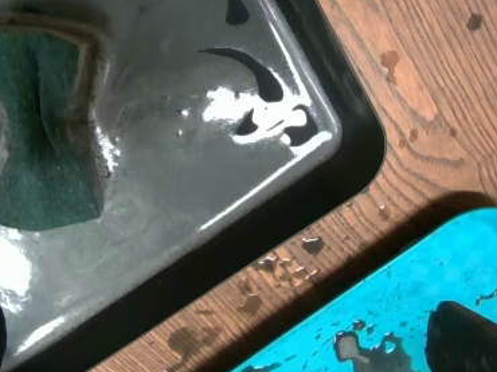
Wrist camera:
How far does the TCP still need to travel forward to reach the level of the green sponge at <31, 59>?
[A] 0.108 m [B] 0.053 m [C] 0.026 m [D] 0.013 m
A
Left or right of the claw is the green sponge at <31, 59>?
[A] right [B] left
B
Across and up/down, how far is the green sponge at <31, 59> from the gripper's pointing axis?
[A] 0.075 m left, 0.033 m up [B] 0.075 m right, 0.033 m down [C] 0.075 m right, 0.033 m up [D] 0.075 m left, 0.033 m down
A
